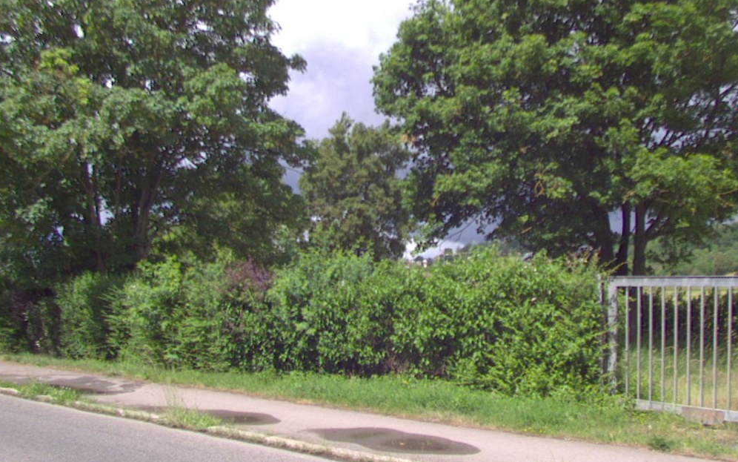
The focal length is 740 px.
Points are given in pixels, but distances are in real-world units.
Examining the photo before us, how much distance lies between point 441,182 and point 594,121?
429 cm

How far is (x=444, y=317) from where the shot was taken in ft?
35.8

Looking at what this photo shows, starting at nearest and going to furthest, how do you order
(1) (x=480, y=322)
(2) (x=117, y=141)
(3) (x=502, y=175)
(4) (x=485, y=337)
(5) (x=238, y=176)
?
(4) (x=485, y=337), (1) (x=480, y=322), (2) (x=117, y=141), (3) (x=502, y=175), (5) (x=238, y=176)

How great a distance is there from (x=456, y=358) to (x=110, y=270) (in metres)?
12.2

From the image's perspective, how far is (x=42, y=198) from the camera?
18869mm

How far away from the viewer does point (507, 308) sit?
409 inches

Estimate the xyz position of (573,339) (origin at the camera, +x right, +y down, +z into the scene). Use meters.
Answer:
(2.73, 1.41, 9.84)

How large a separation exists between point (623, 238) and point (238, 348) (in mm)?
13326

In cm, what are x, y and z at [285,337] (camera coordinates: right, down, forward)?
(-147, 184, 1295)

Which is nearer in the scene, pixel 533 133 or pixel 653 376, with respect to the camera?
pixel 653 376

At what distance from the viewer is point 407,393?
33.9 ft

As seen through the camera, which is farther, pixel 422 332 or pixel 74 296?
pixel 74 296

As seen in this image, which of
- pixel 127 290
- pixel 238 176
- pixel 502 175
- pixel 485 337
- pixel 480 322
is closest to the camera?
pixel 485 337

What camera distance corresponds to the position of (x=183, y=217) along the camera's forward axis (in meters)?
22.0

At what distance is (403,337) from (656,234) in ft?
40.9

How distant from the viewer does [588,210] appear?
21.1m

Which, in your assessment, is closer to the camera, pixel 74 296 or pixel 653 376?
pixel 653 376

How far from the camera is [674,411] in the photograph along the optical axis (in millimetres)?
8972

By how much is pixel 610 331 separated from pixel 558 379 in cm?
92

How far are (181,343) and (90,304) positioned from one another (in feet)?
12.5

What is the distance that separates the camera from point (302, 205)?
1990 centimetres

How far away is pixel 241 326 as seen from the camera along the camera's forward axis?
13723 mm

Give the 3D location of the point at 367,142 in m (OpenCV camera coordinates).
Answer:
(-0.10, -4.74, 41.32)
